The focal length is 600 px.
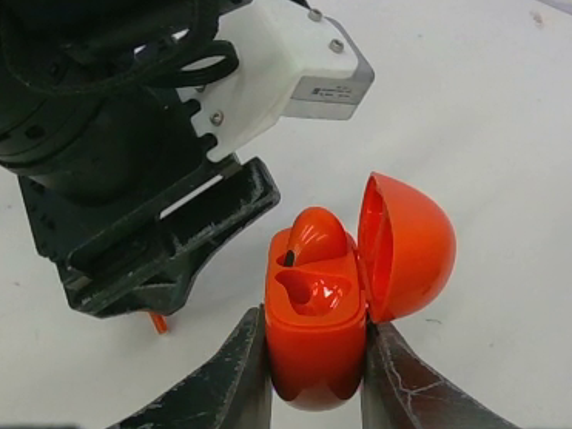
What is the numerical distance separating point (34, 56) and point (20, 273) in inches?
8.87

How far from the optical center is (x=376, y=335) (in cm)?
11.9

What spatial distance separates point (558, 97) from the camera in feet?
1.607

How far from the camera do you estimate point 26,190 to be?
271 millimetres

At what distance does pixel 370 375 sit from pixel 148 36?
113 millimetres

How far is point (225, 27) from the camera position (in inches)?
9.27

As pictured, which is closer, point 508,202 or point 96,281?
point 96,281

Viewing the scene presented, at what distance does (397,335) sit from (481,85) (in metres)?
0.428

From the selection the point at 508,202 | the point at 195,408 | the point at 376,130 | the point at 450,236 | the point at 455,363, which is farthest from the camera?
the point at 376,130

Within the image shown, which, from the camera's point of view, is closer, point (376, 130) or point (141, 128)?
point (141, 128)

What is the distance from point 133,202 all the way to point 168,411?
0.163m

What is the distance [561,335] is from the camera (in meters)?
0.328

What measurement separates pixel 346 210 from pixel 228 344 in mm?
290

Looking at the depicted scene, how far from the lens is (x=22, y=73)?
174mm

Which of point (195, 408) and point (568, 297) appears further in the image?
point (568, 297)

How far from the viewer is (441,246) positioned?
0.115 meters

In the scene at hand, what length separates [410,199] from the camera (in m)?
0.122

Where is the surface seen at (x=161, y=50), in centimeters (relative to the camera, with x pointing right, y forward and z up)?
(-3.6, 18.1, 4.8)

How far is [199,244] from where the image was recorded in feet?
0.829

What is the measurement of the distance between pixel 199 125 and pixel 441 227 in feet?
0.471

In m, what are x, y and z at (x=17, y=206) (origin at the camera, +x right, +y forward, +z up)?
(-0.175, 0.406, 0.005)

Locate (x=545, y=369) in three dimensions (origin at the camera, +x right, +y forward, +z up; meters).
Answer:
(0.141, 0.313, -0.084)

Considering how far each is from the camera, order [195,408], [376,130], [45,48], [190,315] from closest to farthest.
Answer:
[195,408] → [45,48] → [190,315] → [376,130]
